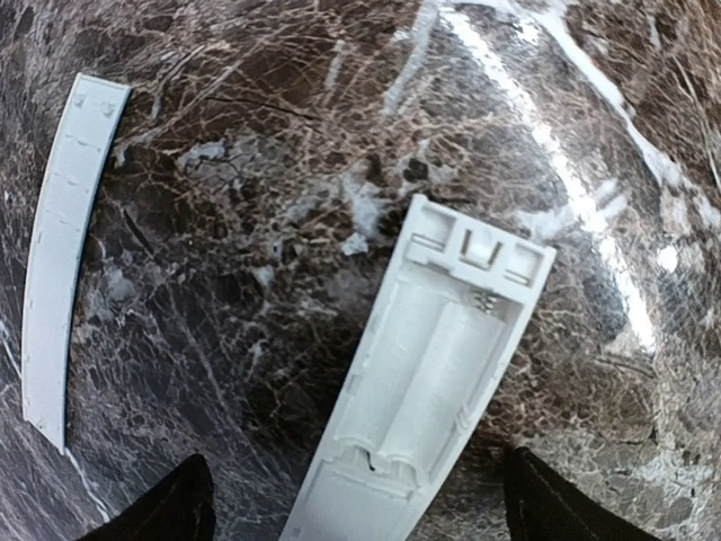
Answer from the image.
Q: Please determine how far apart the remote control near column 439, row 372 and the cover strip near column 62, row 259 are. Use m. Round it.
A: 0.12
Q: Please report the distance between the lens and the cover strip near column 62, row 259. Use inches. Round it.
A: 4
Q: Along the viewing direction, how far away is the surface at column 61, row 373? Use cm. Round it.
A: 12
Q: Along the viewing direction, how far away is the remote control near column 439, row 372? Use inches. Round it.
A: 3
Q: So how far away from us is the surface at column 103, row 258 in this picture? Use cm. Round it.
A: 11
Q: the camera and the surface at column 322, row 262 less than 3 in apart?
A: No
